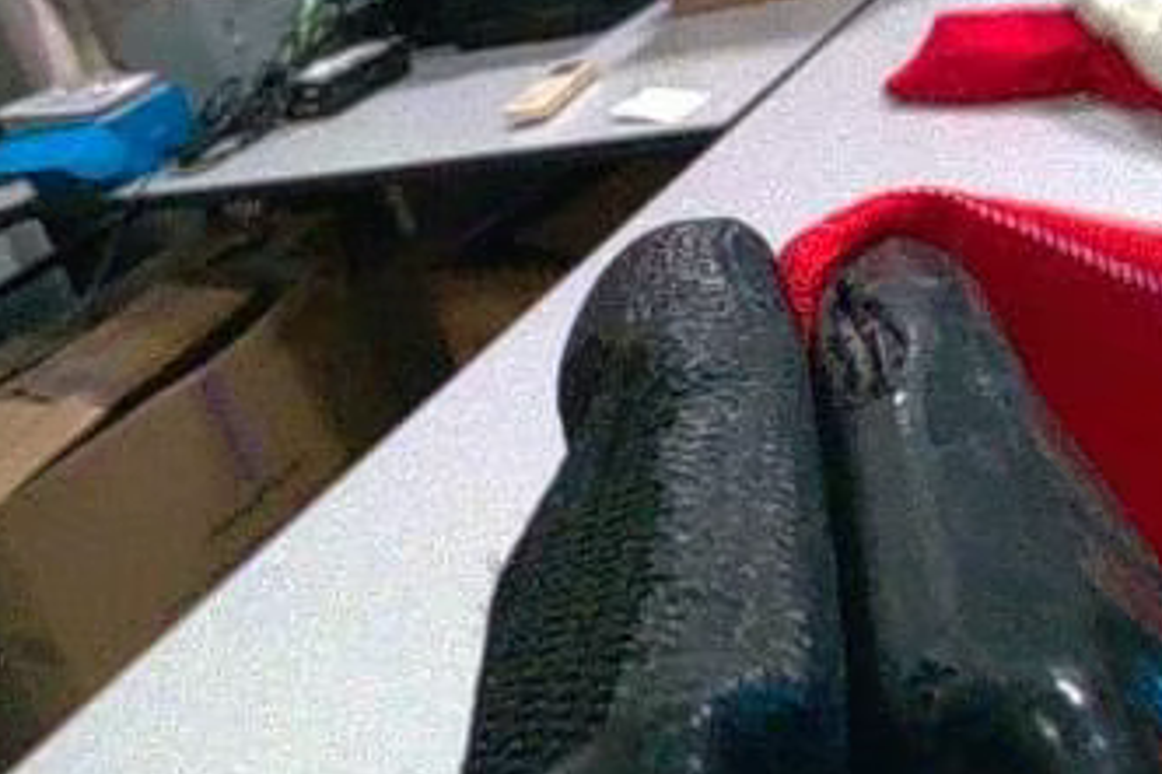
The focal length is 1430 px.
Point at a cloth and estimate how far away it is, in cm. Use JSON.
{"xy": [985, 50], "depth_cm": 97.6}
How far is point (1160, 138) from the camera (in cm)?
84.3
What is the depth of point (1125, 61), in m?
0.89
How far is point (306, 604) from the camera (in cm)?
64.7
